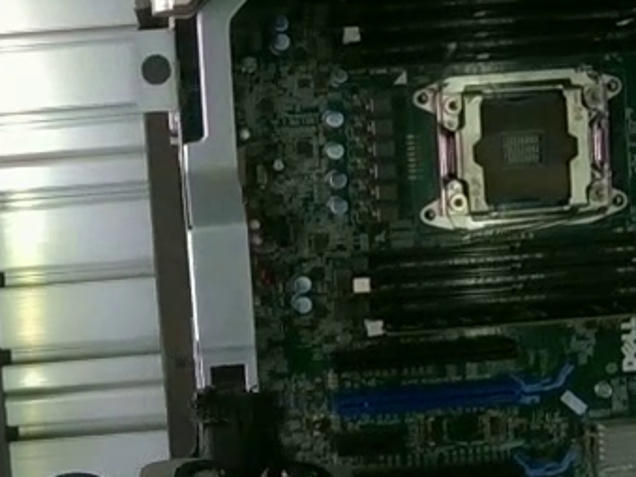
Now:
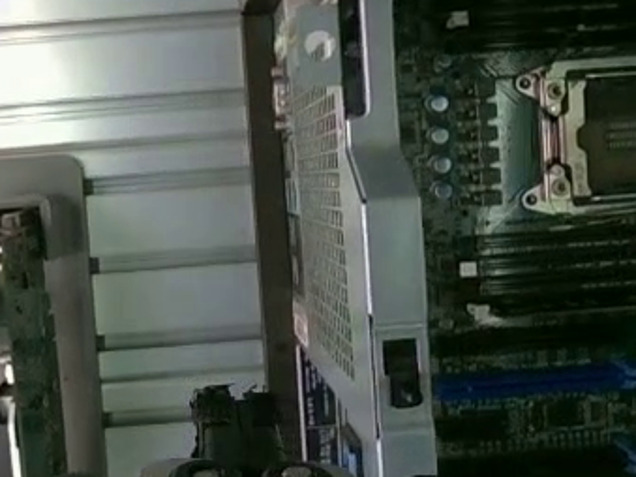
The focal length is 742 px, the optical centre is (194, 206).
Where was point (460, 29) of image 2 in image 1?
[354, 44]
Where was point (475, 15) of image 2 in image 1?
[367, 31]
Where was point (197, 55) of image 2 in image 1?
[98, 70]
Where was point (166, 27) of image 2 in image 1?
[67, 42]
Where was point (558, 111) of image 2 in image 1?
[455, 126]
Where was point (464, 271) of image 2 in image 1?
[357, 286]
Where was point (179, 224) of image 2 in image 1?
[81, 238]
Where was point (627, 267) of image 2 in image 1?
[526, 282]
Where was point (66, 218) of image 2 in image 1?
out of view
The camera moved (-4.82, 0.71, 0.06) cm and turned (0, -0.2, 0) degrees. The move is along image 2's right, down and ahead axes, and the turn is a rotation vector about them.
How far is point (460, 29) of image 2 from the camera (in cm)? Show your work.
Same point in image 1: (354, 44)
Lens distortion: small
With the camera's turn undone = (354, 44) rotated by (0, 0.2, 0) degrees = (357, 44)
Shift in x = 357 - 460 = -103 px
Pixels from centre = 357 - 194 = 163 px
Depth = (focal length * move right - pixels from centre * move ahead) / shift = (742 * (-4.82) - 163 * 0.06) / (-103) = (-3576.44 - 9.78) / (-103) = -3586.22 / (-103) = 34.8 cm
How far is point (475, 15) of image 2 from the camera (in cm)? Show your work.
Same point in image 1: (367, 31)
Lens distortion: small
With the camera's turn undone = (367, 31) rotated by (0, 0.2, 0) degrees = (370, 31)
Shift in x = 370 - 475 = -105 px
Pixels from centre = 370 - 194 = 176 px
Depth = (focal length * move right - pixels from centre * move ahead) / shift = (742 * (-4.82) - 176 * 0.06) / (-105) = (-3576.44 - 10.56) / (-105) = -3587 / (-105) = 34.2 cm
